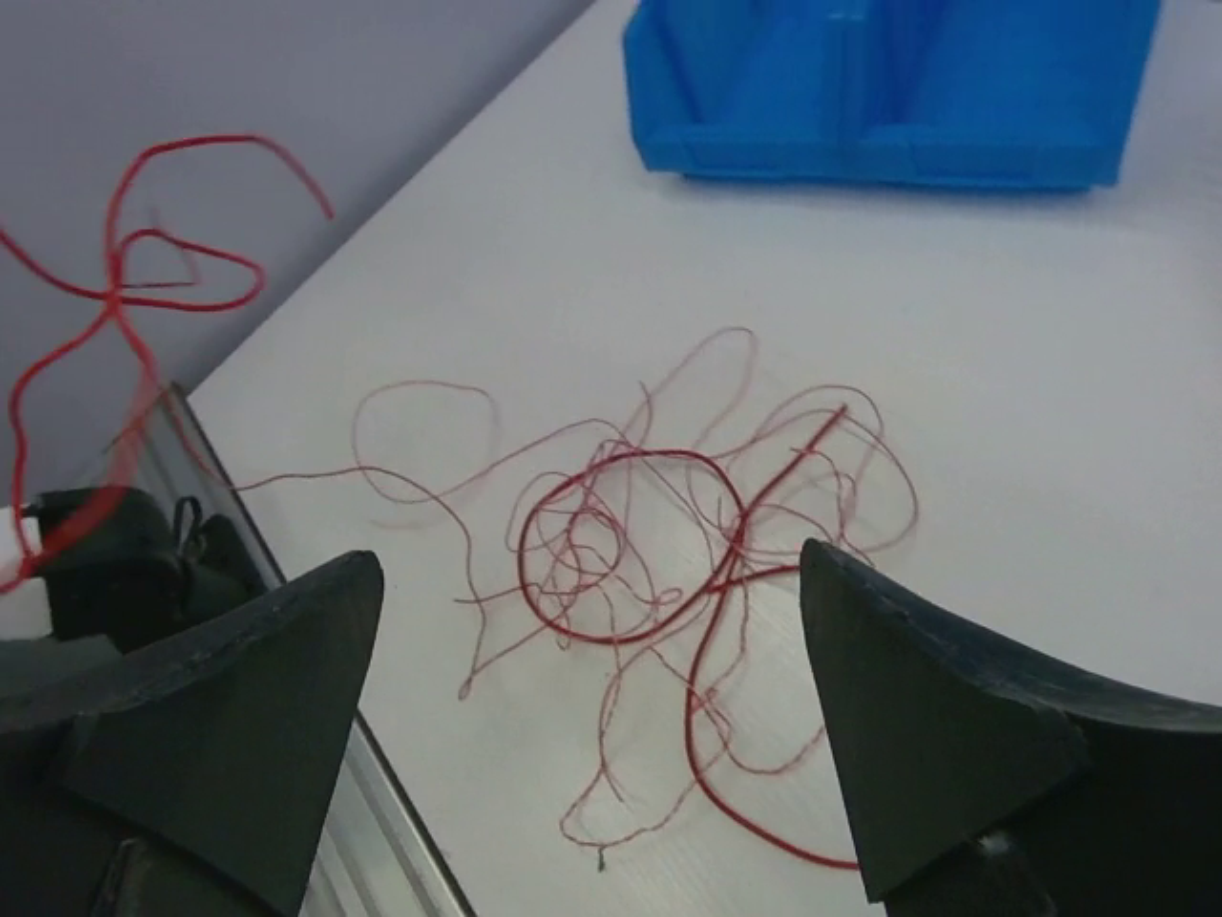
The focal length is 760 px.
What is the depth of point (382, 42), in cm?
66.2
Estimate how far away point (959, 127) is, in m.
0.435
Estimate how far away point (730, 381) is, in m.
0.476
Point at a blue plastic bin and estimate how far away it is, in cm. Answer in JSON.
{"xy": [969, 94], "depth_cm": 50.0}
